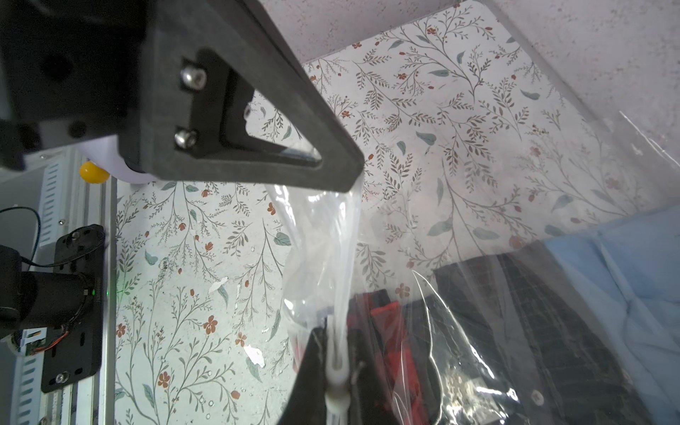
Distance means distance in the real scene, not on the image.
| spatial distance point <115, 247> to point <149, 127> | 411 millimeters |
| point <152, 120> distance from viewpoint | 73 millimeters |
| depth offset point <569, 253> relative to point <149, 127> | 208 millimeters |
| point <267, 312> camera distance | 306 millimeters |
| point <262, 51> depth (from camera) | 65 millimeters |
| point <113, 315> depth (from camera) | 330 millimeters |
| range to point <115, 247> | 364 millimeters |
